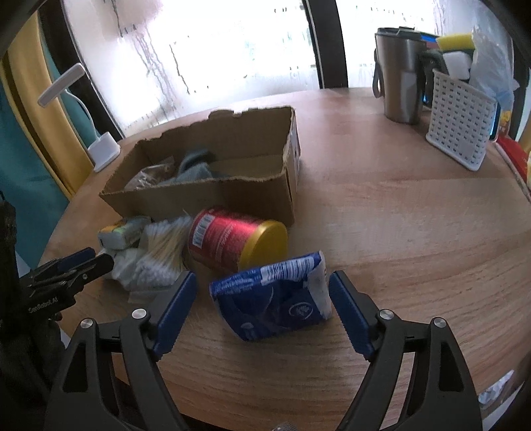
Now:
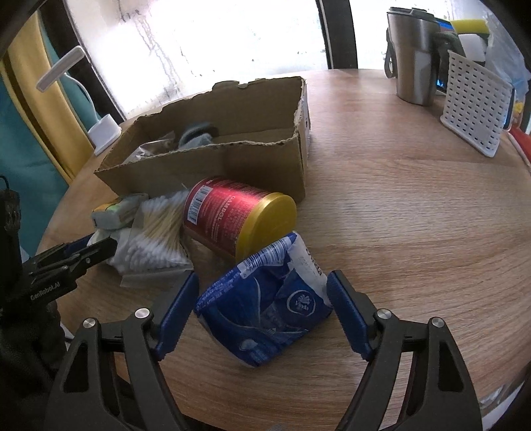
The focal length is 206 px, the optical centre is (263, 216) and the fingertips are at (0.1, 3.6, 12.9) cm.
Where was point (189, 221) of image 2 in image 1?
[195, 245]
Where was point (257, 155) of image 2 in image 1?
[251, 189]
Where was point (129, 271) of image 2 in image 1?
[135, 287]
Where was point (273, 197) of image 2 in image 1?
[268, 224]
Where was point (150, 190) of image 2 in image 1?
[153, 214]
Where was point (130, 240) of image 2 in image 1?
[137, 260]
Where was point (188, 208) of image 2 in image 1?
[193, 234]
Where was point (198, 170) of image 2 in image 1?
[199, 199]
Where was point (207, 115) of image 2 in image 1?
[205, 141]
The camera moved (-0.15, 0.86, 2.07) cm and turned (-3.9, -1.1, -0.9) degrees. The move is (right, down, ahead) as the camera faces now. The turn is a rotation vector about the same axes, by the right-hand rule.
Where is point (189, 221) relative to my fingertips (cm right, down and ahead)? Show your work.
Same point in image 1: (195, 245)
Lens distortion: too large to triangulate
Estimated depth ≈ 13.1 cm
Right of the camera ≈ -4.9 cm
Down from the camera ≈ 0.3 cm
From the fingertips = (right, down, depth) − fingertips = (-4.9, 0.3, 13.1) − (0.1, 3.6, 12.9) = (-5.0, -3.3, 0.2) cm
Between the fingers? no
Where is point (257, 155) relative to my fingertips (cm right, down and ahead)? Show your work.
Same point in image 1: (251, 189)
Lens distortion: too large to triangulate
Estimated depth ≈ 13.2 cm
Right of the camera = (x − centre x) × depth / focal length = (257 − 263) × 13.2 / 206 = -0.4 cm
Down from the camera = (y − centre y) × depth / focal length = (155 − 216) × 13.2 / 206 = -3.9 cm
From the fingertips = (right, down, depth) − fingertips = (-0.4, -3.9, 13.2) − (0.1, 3.6, 12.9) = (-0.5, -7.5, 0.3) cm
Between the fingers? no
